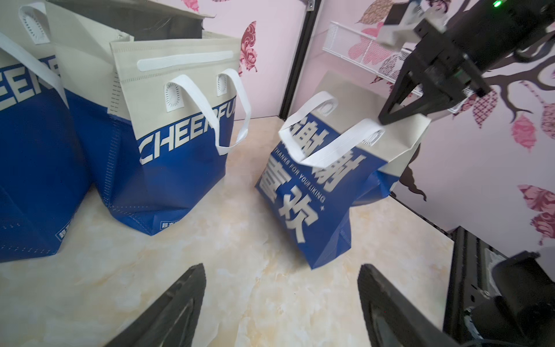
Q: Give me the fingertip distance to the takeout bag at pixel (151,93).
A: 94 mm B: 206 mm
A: B: 206 mm
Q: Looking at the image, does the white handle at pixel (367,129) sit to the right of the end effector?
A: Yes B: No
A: A: Yes
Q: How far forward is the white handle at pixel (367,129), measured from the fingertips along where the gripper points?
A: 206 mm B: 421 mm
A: A: 206 mm
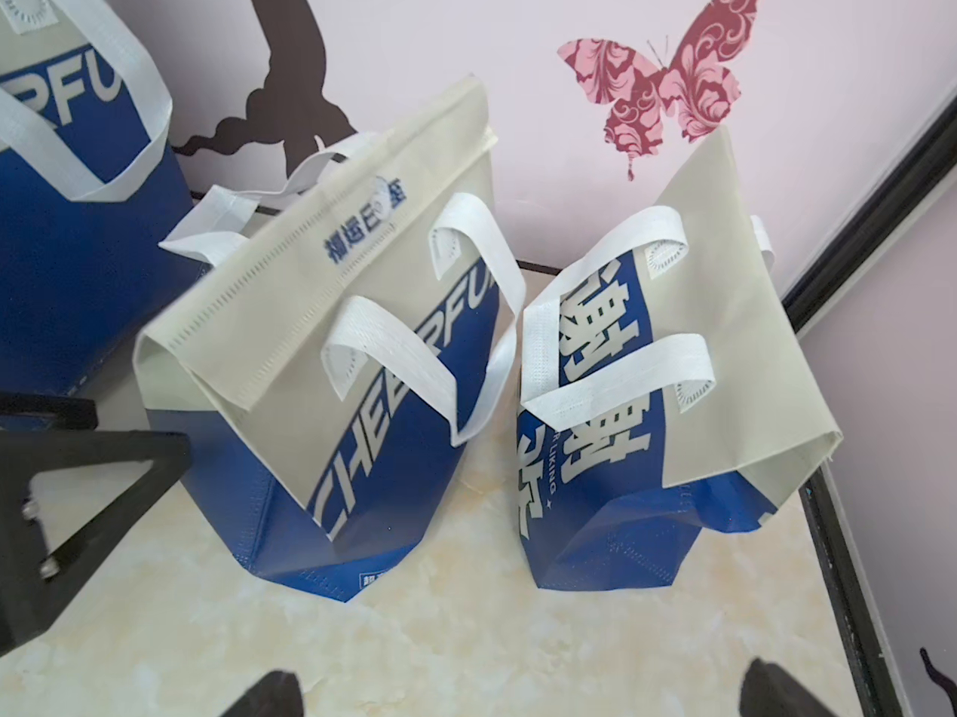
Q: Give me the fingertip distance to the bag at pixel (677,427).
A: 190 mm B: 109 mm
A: A: 190 mm
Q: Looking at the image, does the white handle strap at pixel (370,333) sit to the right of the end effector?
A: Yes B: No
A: B: No
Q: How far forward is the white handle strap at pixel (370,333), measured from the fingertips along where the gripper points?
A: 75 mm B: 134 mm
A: B: 134 mm
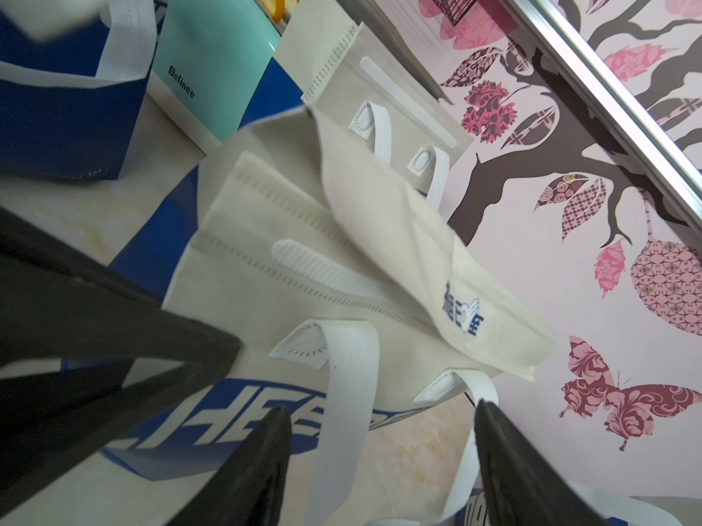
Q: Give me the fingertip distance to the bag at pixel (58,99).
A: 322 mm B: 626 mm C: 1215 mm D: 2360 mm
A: A: 322 mm
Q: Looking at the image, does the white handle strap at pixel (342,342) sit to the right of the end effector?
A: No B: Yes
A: A: No
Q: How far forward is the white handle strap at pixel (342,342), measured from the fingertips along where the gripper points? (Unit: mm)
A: 24 mm
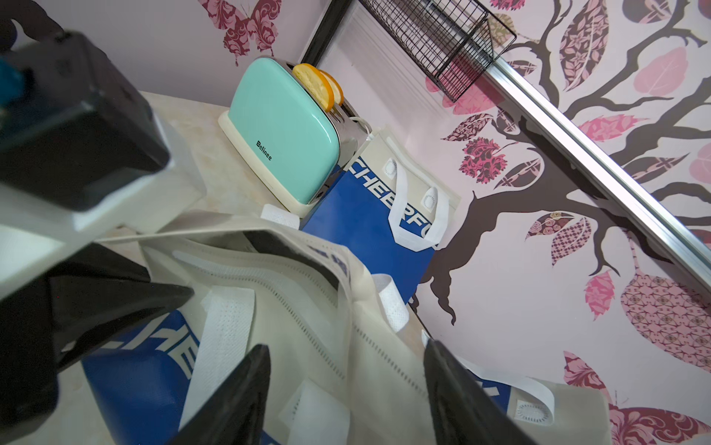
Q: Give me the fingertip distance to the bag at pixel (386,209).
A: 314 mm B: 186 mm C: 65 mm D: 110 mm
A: A: 314 mm
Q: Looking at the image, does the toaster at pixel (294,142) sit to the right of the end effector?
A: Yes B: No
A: B: No
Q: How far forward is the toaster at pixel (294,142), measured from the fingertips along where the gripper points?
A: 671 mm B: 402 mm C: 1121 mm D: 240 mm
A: B: 402 mm
